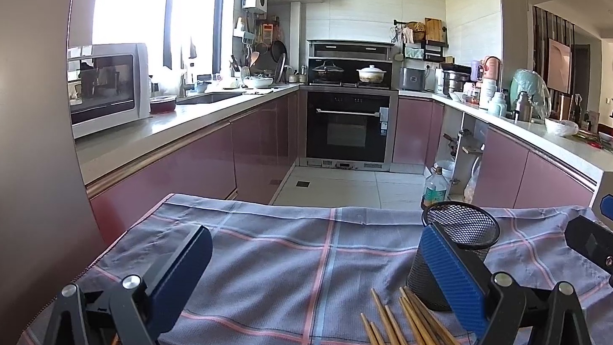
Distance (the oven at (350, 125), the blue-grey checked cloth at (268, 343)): 2273mm.
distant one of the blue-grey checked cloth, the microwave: The microwave.
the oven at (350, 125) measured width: 820mm.
